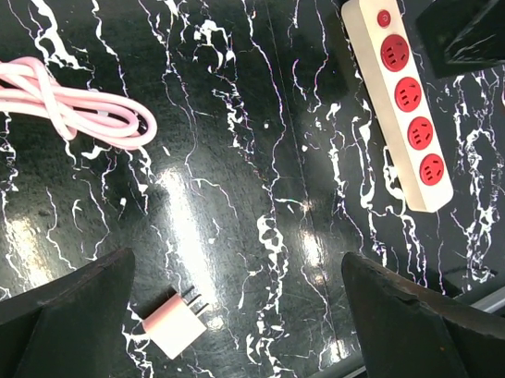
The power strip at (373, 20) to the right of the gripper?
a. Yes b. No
a.
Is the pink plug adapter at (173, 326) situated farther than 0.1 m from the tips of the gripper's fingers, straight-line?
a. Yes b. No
a.
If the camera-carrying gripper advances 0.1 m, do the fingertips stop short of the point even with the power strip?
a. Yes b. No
a.
